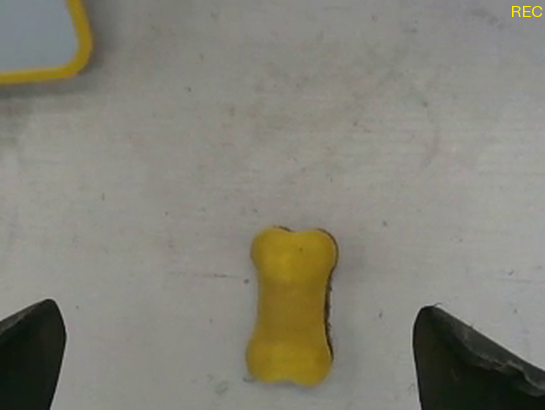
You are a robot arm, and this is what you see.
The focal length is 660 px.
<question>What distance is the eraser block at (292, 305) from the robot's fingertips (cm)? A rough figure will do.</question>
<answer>about 16 centimetres</answer>
